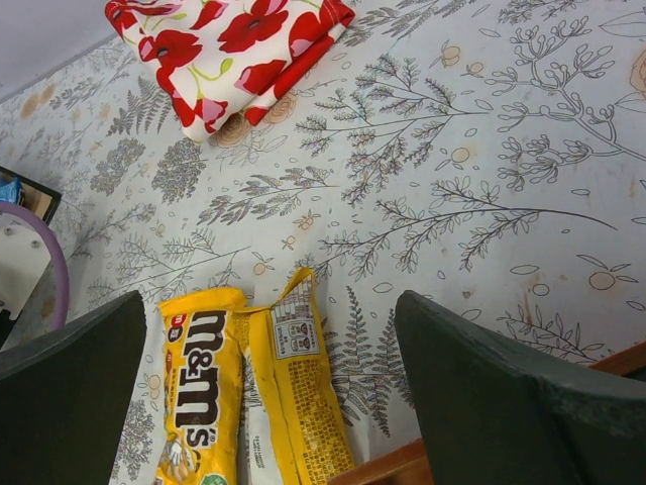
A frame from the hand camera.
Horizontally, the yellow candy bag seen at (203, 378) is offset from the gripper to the left.
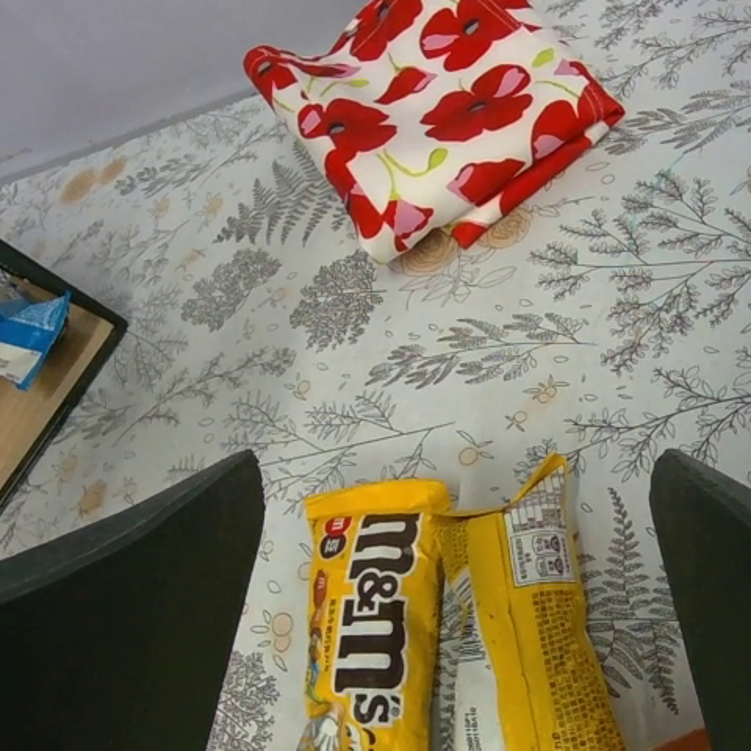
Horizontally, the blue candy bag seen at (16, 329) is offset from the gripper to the left.
